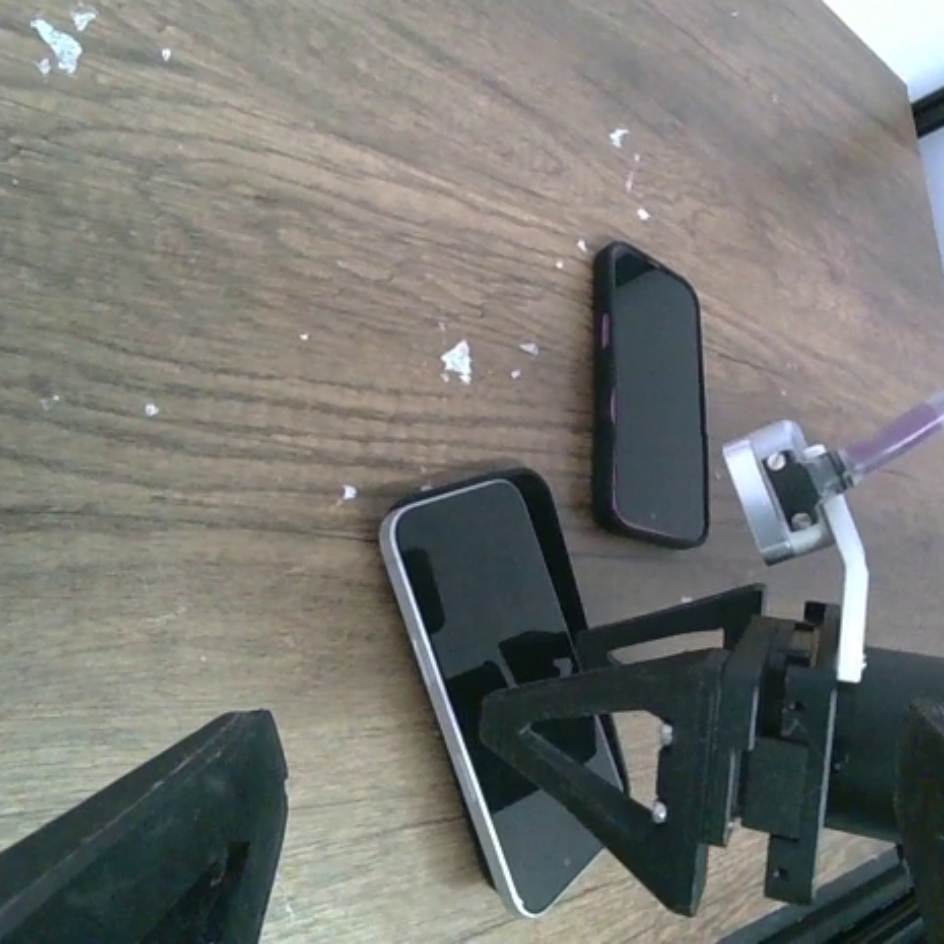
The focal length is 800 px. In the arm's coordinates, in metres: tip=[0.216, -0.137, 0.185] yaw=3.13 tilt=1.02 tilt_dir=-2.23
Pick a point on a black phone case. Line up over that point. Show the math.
Black phone case: pixel (605, 262)
Where the gripper would land: (134, 740)
Offset right in the image: about 0.179 m
Offset up in the image: about 0.223 m
Image right, in the arm's axes = (cos(yaw), sin(yaw)) = (cos(3.13), sin(3.13)) = (-1.000, 0.012)
Image up, in the arm's axes = (-sin(yaw), cos(yaw)) = (-0.012, -1.000)
Move = offset right * image right + offset up * image up = 0.179 * (-1.000, 0.012) + 0.223 * (-0.012, -1.000) = (-0.182, -0.221) m
Goal = tip + move = (0.216, -0.137) + (-0.182, -0.221) = (0.034, -0.358) m
Length of the move = sqrt((-0.182)^2 + (-0.221)^2) = 0.286 m
Already lined up (within 0.02 m)? 0.286 >= 0.02, so no
